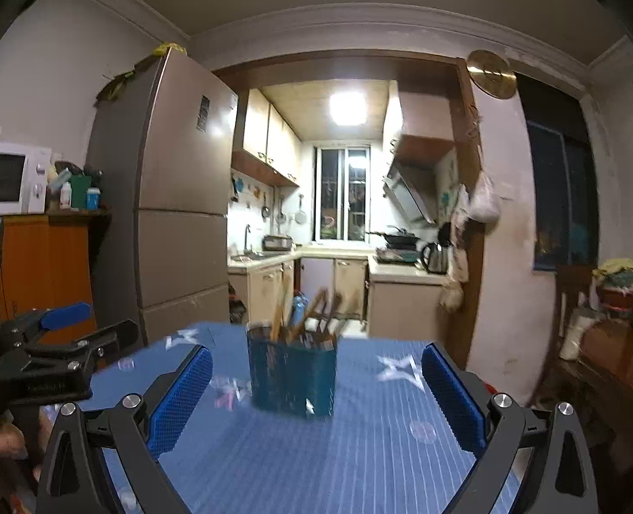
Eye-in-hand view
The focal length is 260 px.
What is the distance between the camera and pixel (332,217)?
(1) 3.61 meters
(2) 7.49 meters
(1) 3.61 meters
Range to pixel (354,143)?
(1) 2.24 meters
(2) 3.36 meters
(3) 1.50 meters
(2) 3.36 meters
Camera-to-pixel (169,225) range?
(1) 0.35 meters
(2) 0.88 meters
(3) 1.41 meters
(4) 0.55 meters
(2) 0.88 meters
Distance of pixel (319,258) from the lens?
(1) 1.52 meters
(2) 3.10 meters
(3) 0.75 meters
(2) 3.10 meters
What is the direct line distance between pixel (286,107) and pixel (332,217)?
(1) 7.07 meters
(2) 1.68 meters
(3) 3.44 meters
(4) 14.53 meters
(2) 1.68 meters
depth check: pixel (286,107) vs pixel (354,277), which is farther
(1) pixel (354,277)
(2) pixel (286,107)
(1) pixel (354,277)
